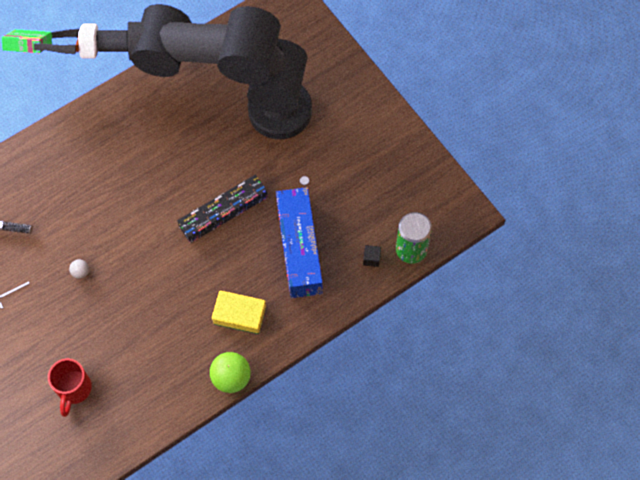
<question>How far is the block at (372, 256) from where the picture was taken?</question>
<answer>7.9 ft from the camera.</answer>
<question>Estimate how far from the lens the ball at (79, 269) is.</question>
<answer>7.9 ft from the camera.</answer>
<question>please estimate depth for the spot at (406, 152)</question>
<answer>I'd say 8.3 ft.</answer>
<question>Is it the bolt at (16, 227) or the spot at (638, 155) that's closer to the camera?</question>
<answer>That would be the bolt at (16, 227).</answer>
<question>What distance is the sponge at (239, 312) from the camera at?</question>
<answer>Around 7.7 ft.</answer>
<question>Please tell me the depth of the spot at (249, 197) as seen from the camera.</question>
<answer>About 8.1 ft from the camera.</answer>
